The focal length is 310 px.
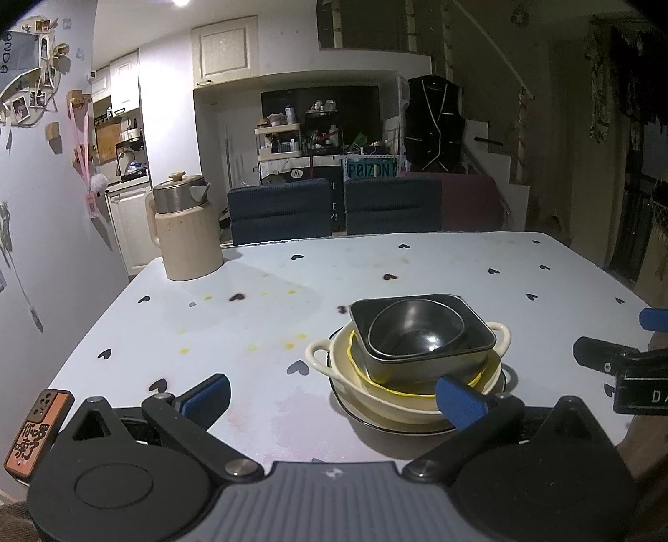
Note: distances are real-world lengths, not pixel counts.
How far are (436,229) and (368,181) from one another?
346 mm

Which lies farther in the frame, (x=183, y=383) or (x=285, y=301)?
(x=285, y=301)

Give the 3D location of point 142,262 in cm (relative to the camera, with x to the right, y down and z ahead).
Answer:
(-169.1, -38.7, 239.2)

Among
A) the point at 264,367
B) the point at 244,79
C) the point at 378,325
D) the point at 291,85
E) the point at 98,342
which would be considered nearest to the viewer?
the point at 378,325

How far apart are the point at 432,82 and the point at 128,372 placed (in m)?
2.393

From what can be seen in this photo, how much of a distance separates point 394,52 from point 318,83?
0.667 meters

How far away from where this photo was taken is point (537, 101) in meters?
1.853

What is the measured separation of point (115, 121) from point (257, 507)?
10.209 feet

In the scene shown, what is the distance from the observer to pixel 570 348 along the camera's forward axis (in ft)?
1.257

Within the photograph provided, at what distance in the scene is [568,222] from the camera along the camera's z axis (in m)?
2.520

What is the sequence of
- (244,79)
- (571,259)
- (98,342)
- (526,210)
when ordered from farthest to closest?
(526,210)
(244,79)
(571,259)
(98,342)

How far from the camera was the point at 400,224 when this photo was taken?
1182mm

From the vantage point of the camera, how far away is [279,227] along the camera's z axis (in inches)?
45.84

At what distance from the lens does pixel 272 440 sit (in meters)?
0.308

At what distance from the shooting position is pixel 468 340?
30.9 centimetres

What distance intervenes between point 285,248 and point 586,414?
2.502ft

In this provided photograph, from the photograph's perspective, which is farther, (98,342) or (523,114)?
(523,114)

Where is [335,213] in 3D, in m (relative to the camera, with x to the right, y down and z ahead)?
(0.011, -0.364, 1.195)

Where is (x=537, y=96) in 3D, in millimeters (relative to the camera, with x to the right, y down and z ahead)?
(1807, -1854, 1830)

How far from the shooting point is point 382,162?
2.123m

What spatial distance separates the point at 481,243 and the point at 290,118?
1.895 meters

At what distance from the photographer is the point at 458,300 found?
35.9 centimetres

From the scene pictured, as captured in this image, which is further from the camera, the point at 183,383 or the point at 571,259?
the point at 571,259
